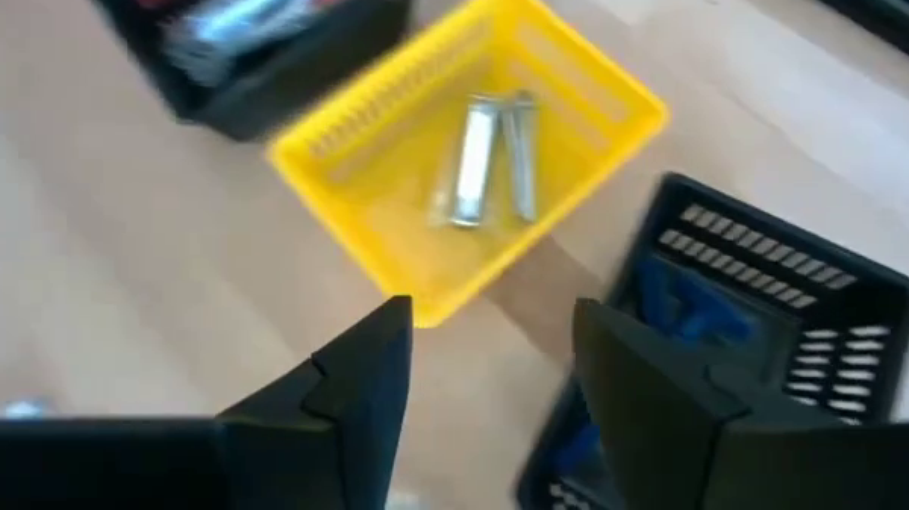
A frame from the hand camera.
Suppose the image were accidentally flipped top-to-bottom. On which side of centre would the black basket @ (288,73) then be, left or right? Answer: Left.
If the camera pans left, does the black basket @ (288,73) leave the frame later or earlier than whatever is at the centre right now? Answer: Later.
